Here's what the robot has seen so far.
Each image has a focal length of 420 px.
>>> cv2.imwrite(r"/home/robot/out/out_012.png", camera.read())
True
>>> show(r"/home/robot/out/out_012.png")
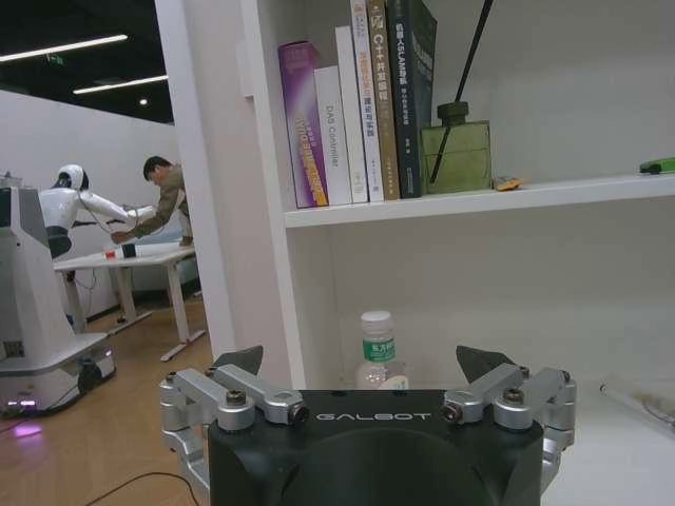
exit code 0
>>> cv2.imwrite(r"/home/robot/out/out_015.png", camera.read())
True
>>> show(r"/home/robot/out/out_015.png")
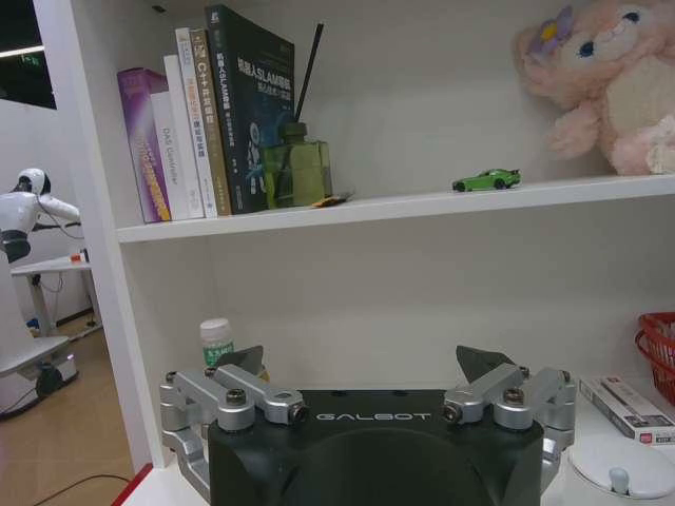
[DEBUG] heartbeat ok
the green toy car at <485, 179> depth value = 19.9 inches
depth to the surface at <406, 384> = 29.6 inches
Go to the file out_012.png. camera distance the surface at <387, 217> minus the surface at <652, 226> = -6.4 inches
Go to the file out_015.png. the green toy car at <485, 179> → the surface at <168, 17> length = 22.2 inches
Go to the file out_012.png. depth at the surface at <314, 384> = 22.4 inches
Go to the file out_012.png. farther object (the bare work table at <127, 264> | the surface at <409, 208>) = The bare work table at <127, 264>
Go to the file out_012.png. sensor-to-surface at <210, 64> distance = 28.2 inches
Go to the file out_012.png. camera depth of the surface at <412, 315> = 28.8 inches
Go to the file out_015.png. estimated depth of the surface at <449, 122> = 25.9 inches
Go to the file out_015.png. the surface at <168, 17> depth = 26.1 inches
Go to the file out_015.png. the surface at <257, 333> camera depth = 30.9 inches
